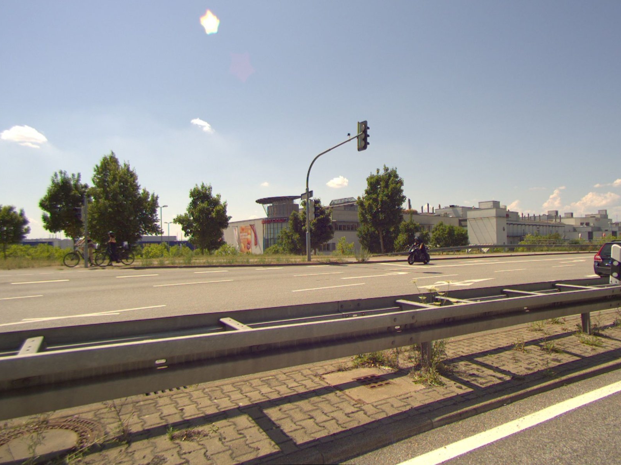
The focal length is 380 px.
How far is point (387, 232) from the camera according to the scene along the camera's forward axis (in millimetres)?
50696

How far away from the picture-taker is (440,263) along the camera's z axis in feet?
66.2

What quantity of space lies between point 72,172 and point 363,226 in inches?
1329

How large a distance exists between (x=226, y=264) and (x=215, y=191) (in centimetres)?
2264

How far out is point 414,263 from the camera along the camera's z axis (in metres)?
20.2

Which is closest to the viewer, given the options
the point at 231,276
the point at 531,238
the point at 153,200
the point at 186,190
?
the point at 231,276

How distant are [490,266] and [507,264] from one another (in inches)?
67.4

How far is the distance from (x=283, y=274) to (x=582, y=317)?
9833mm

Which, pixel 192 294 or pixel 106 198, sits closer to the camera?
pixel 192 294

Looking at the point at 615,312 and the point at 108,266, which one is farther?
the point at 108,266

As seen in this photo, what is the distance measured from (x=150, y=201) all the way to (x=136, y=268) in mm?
17552

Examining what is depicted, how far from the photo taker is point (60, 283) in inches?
433

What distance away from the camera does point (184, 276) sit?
13144 mm

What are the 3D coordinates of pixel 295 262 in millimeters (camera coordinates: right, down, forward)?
(-814, 1511, 20321)

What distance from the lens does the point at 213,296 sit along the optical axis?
8.96 meters

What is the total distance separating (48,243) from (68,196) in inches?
1257

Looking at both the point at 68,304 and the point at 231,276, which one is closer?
the point at 68,304

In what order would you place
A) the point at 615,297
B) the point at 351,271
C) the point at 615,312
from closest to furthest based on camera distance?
the point at 615,297 < the point at 615,312 < the point at 351,271

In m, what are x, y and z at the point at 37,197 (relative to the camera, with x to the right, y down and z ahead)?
(-24.63, -3.03, 34.85)

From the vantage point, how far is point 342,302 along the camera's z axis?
8285 millimetres

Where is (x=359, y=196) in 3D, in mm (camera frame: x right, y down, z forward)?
(4666, -3270, 36026)

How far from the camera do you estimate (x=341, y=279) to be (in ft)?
41.6

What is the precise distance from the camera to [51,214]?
35334mm
